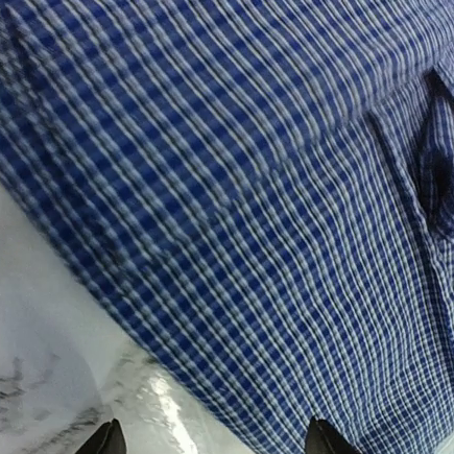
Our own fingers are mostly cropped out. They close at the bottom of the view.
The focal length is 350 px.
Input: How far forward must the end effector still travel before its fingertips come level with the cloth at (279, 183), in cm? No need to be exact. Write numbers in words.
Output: four centimetres
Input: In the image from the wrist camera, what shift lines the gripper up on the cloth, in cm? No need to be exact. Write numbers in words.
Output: right two centimetres, up six centimetres
